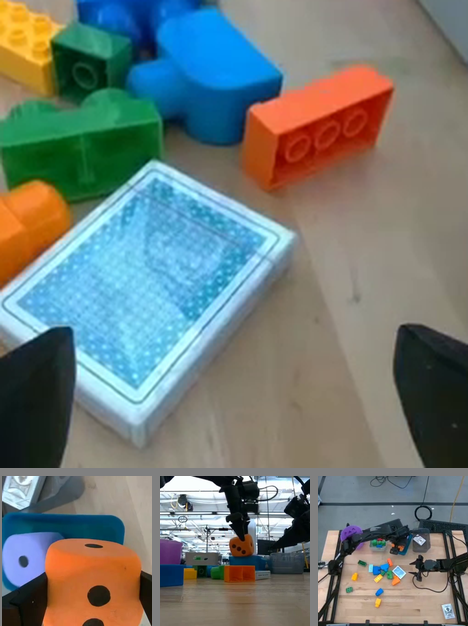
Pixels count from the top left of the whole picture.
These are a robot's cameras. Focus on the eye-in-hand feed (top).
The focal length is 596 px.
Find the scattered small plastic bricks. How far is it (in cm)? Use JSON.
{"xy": [118, 61], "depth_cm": 26.8}
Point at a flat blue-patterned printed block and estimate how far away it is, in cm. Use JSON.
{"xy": [142, 287], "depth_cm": 19.7}
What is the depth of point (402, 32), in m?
0.33
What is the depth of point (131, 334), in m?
0.18
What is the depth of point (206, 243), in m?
0.21
